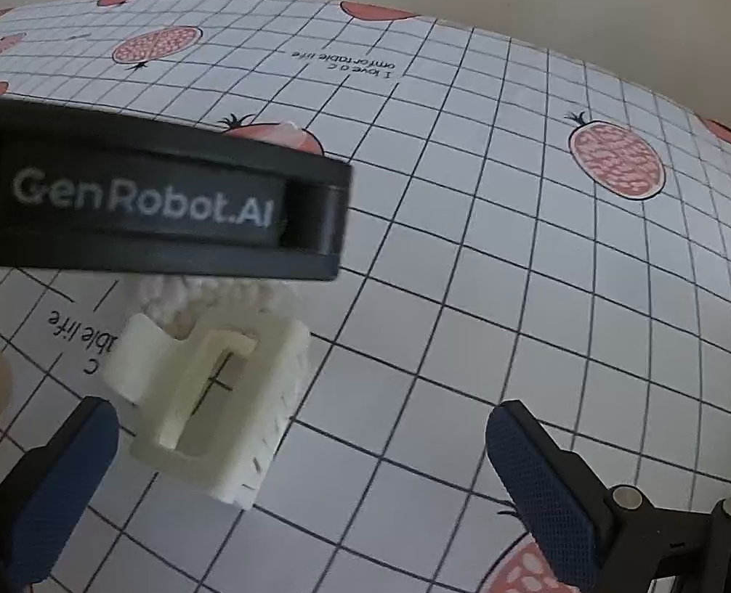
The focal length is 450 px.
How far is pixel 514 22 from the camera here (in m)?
0.34

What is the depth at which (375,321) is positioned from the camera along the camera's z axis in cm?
15.3

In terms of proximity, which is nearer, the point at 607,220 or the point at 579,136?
the point at 607,220

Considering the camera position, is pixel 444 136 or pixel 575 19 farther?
pixel 575 19

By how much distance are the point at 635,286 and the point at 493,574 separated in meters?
0.13

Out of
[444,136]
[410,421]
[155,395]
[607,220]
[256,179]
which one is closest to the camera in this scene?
[256,179]

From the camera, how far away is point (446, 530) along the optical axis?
11.6cm

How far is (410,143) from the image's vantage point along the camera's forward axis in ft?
0.68

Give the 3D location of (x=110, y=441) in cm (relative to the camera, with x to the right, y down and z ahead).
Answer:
(-6.0, 3.6, 9.0)

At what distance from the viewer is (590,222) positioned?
0.608 ft

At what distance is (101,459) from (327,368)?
76mm

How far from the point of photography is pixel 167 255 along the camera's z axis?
2.30 inches

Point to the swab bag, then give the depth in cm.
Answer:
[204, 296], 12.5 cm

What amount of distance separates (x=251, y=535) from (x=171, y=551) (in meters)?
0.03

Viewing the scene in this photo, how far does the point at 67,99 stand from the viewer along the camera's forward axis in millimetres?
231

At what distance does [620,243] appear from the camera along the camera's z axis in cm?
17.9

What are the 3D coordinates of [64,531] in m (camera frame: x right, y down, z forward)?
(-0.058, 0.049, 0.065)

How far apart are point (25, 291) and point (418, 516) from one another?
17.5 centimetres

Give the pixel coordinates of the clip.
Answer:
(219,412)
